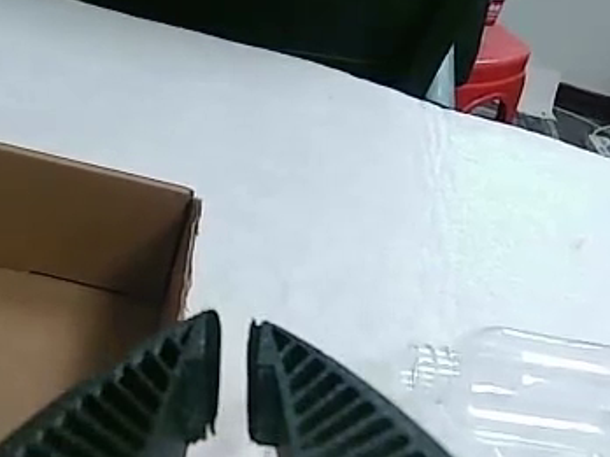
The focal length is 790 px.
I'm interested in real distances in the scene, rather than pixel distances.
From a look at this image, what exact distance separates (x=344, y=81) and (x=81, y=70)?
0.491 feet

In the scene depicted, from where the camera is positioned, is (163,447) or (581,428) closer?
(163,447)

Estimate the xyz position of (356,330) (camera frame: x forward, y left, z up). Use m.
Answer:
(0.305, -0.020, -0.039)

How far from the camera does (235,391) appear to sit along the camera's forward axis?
266 millimetres

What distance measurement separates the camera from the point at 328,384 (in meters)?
0.116

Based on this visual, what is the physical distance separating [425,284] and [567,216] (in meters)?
0.116

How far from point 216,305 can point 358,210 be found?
0.324ft

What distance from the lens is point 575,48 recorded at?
7.205ft

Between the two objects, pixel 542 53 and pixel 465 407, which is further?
pixel 542 53

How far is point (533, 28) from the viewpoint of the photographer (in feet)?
7.089

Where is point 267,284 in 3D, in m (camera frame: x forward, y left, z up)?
(0.310, 0.015, -0.022)

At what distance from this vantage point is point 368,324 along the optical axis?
30.9 cm

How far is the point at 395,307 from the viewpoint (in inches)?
12.66

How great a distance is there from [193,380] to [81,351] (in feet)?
0.478

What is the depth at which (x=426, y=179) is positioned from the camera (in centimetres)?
40.2

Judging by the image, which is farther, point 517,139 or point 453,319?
point 517,139

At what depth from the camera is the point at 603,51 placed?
2204 mm

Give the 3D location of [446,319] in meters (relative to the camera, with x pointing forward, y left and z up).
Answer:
(0.324, -0.057, -0.037)

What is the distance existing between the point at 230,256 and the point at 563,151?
239 millimetres

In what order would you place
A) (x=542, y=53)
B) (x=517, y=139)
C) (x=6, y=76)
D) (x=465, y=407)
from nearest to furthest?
(x=465, y=407) → (x=6, y=76) → (x=517, y=139) → (x=542, y=53)

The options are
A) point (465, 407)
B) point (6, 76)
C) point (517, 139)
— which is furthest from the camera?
point (517, 139)

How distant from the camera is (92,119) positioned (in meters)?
0.363

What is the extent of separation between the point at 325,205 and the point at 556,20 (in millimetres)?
1977
